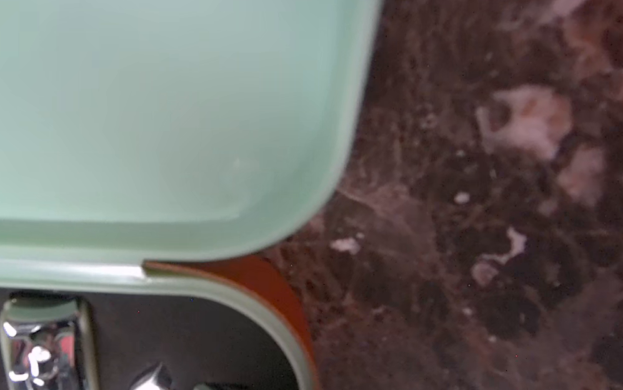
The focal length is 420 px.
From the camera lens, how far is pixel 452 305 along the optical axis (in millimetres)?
101

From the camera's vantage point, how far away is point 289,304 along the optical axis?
9.0 cm

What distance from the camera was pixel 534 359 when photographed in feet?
0.346

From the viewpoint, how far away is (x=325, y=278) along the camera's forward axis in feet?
0.318

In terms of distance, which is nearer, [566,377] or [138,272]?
[138,272]

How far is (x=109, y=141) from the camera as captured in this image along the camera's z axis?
0.209ft

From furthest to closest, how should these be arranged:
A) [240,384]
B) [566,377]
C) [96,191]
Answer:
[566,377] > [240,384] > [96,191]

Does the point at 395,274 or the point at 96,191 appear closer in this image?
the point at 96,191

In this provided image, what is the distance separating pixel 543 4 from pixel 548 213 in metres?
0.037

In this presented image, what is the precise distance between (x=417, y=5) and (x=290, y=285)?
0.057 m

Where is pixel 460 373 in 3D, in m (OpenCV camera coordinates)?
(0.033, 0.039, 0.105)

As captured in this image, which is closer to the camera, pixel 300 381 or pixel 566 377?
pixel 300 381

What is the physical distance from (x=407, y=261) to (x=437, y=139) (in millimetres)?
24

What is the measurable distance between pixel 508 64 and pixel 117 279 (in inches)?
3.22

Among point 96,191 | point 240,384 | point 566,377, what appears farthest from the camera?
point 566,377

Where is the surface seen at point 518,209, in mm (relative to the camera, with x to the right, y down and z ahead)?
(40, 3, 97)

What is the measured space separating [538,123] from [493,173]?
1.1cm

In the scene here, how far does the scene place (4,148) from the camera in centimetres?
6.0

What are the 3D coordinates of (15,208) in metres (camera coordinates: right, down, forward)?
(-0.052, 0.002, 0.065)

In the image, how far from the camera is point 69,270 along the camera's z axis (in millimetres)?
71

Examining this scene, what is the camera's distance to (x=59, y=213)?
68 mm

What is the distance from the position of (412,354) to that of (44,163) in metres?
0.087

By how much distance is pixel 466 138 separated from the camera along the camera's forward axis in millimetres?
93
